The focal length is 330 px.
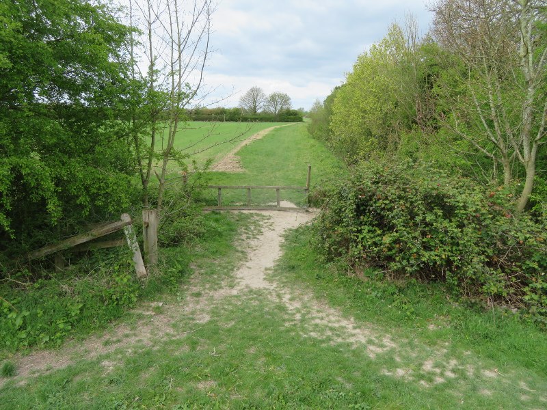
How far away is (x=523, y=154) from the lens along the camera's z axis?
26.9 feet

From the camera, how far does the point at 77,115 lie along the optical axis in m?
6.01

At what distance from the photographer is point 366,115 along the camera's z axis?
60.2 ft

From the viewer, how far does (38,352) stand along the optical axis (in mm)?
4914

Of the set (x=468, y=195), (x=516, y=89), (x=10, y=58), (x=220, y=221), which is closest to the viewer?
(x=10, y=58)

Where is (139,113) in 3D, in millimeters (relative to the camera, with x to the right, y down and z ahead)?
(-2827, -1930, 6965)

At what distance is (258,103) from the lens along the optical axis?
61781mm

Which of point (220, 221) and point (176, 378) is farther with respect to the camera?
point (220, 221)

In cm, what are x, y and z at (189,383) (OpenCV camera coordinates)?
(-107, 226, 418)

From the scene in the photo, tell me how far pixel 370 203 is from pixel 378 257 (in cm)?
116

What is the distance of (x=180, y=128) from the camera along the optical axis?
28.8 ft

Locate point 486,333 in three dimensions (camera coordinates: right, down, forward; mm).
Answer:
(3312, 2004, 5121)

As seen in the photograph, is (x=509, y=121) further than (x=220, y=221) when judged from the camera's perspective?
No

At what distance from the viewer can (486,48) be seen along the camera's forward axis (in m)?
8.46

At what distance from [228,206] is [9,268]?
7.57 m

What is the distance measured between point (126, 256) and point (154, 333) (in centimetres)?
187

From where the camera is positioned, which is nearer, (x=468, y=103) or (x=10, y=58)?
(x=10, y=58)

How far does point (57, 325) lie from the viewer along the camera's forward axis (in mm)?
5348

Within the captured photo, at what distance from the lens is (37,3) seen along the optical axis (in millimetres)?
4863

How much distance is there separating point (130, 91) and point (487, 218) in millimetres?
7122

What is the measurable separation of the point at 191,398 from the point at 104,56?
5.39 m

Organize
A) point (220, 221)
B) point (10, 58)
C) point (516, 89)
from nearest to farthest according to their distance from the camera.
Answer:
point (10, 58) → point (516, 89) → point (220, 221)

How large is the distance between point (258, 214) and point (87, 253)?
21.4 feet
